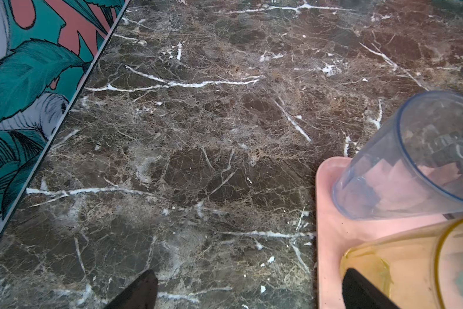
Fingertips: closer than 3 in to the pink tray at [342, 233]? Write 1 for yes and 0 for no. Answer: 0
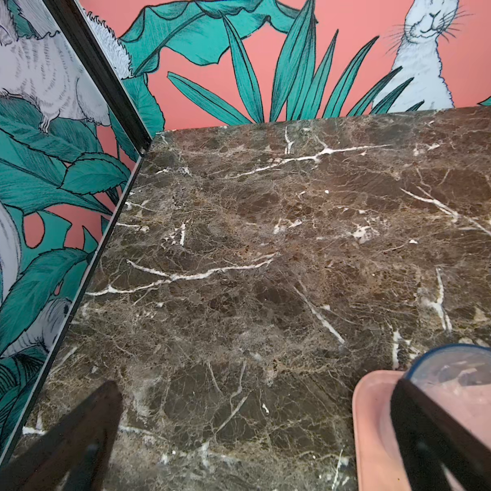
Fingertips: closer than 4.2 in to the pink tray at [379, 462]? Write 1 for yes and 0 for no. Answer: 0
